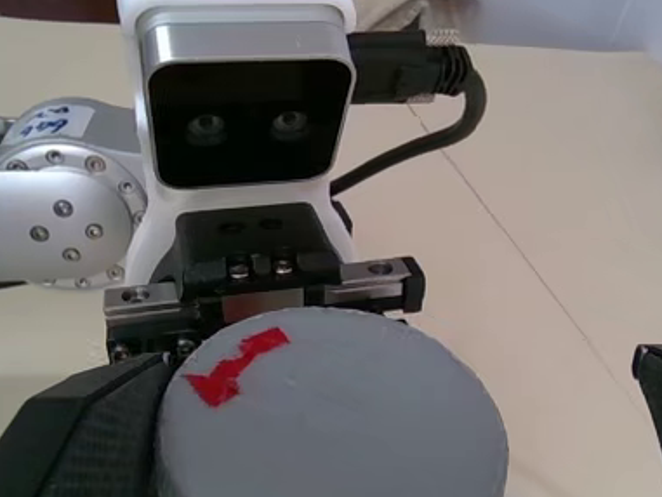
depth difference (the spot at pixel (245, 278) farther than the spot at pixel (129, 485)) (metres) ... 0.070
depth difference (the spot at pixel (523, 242) farther than the spot at pixel (291, 171)) (metres) ... 0.344
depth difference (the spot at pixel (318, 25) farther than the spot at pixel (428, 404)) (metres) ... 0.045
camera depth of the spot at pixel (89, 407) (metres) ... 0.075
